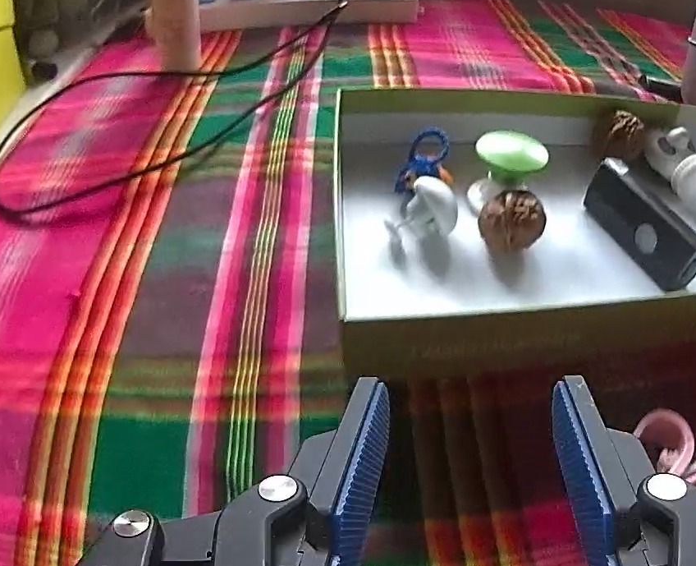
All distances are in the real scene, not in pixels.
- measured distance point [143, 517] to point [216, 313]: 12 cm
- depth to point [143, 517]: 8 cm
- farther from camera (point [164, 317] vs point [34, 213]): Point [34, 213]
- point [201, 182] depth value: 25 cm
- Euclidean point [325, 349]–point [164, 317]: 7 cm
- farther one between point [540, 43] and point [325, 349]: Point [540, 43]
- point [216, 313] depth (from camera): 20 cm
